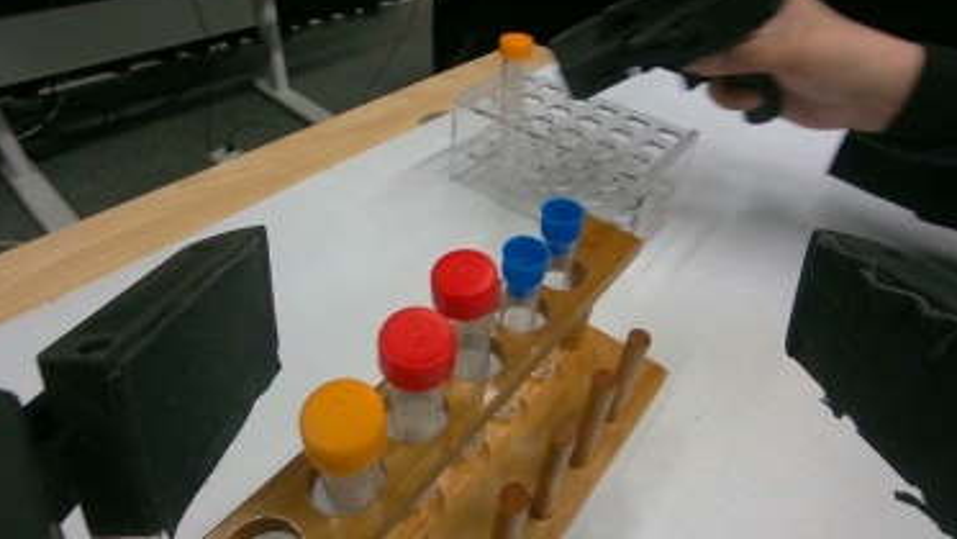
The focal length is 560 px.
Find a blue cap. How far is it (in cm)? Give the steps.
Pixel: (527, 255)
Opposite edges: (525, 237), (525, 293)
Span in pixels = 293 - 237 = 56 px
Actual span ≈ 2.0 cm
Depth = focal length × actual span / span in pixels = 560 × 2.0 / 56 = 20.0 cm
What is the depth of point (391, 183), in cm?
43.5
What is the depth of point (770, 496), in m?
0.255
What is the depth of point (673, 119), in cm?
54.7
